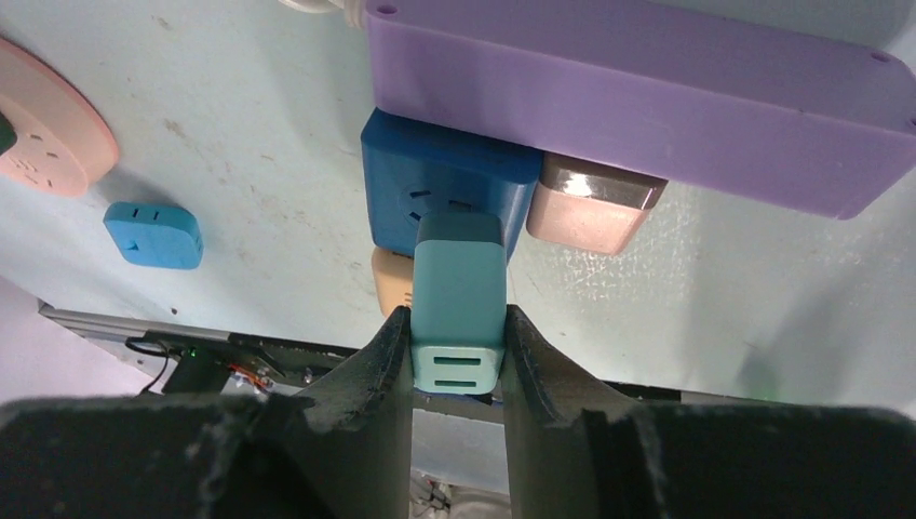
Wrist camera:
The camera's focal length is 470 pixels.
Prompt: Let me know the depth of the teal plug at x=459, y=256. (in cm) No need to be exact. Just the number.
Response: 13

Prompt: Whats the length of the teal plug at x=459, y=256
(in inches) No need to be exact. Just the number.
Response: 2

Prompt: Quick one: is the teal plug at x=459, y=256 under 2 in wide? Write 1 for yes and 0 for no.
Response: 1

